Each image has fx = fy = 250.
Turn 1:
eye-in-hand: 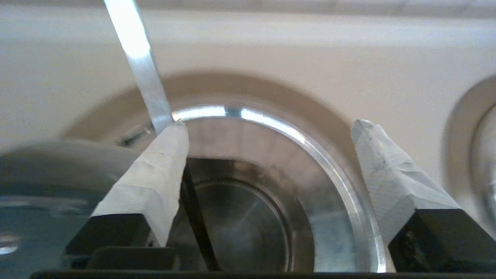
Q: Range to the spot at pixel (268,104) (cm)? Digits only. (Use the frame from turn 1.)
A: 22.7
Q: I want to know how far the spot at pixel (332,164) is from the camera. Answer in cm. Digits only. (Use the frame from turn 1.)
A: 21.0
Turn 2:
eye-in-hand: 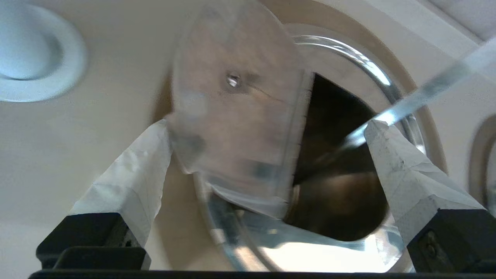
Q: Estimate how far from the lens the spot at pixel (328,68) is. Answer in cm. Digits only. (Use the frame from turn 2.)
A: 23.6
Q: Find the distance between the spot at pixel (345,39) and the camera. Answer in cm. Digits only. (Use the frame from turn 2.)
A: 24.6
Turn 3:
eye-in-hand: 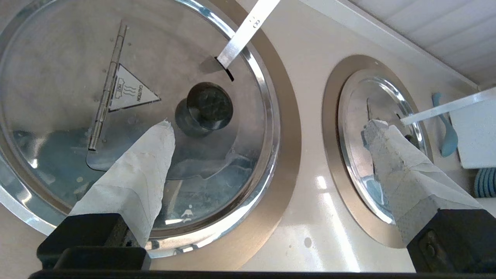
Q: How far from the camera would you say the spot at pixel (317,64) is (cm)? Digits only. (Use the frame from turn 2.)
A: 23.3
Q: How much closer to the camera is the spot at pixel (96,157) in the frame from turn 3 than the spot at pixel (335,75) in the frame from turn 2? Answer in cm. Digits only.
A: 5.5
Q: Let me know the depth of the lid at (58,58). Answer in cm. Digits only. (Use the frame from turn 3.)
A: 18.7
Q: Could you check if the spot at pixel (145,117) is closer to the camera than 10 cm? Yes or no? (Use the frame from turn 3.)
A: no
